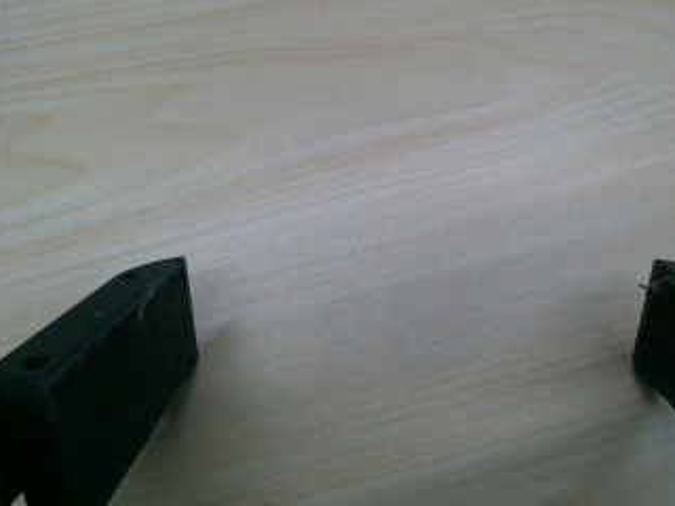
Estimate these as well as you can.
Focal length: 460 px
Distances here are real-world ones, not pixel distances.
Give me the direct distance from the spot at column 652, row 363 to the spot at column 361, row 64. 11.0cm
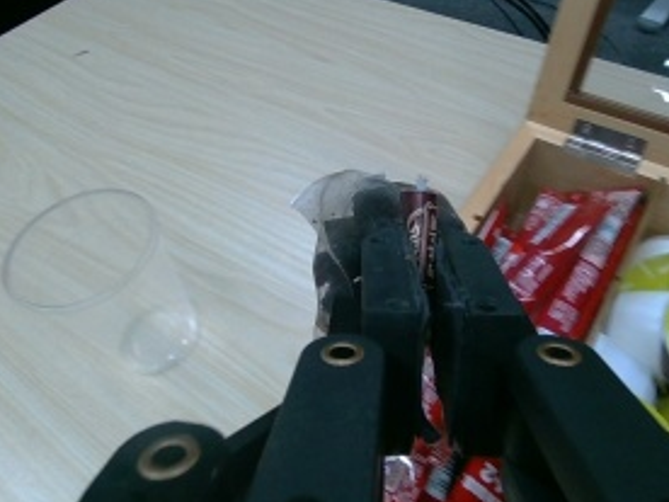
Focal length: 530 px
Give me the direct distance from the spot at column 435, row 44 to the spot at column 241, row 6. 21.7cm
